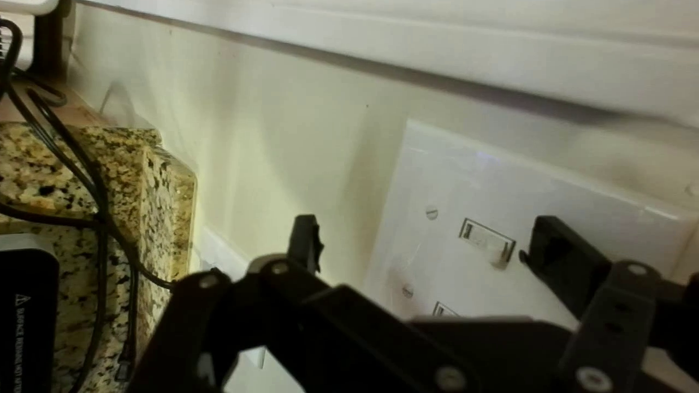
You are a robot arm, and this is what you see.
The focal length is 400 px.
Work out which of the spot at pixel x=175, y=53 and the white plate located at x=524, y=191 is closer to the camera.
white plate located at x=524, y=191

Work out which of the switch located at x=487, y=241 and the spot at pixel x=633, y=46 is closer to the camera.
spot at pixel x=633, y=46

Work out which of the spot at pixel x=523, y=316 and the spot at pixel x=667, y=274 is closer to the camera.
spot at pixel x=667, y=274

